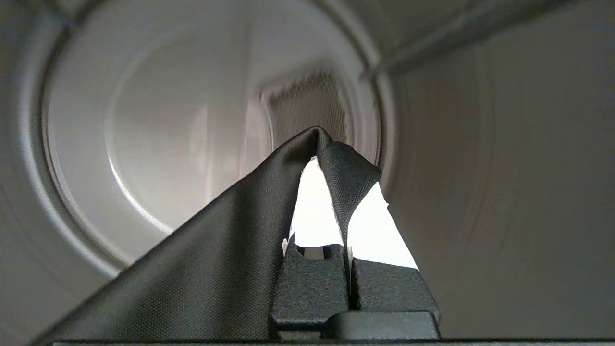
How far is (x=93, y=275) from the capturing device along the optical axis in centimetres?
51.8

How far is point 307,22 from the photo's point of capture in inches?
22.27

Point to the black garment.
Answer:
[191, 260]

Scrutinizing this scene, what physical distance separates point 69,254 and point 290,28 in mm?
536

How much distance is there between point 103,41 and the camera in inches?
20.93

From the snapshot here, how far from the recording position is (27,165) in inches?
19.62

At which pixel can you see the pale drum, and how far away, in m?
(143, 143), 0.581 m

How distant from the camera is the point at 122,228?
1.889 feet

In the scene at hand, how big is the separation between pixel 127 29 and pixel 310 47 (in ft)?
1.041

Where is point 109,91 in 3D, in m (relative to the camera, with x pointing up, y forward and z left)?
(0.145, 0.556, 0.355)

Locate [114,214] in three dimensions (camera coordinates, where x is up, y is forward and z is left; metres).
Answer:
(-0.075, 0.574, 0.358)

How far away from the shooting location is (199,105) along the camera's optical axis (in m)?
0.593

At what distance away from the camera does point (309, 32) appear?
1.871ft

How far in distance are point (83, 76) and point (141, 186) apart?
21.1 cm

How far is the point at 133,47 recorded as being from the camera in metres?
0.548

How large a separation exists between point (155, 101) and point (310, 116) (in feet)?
0.944
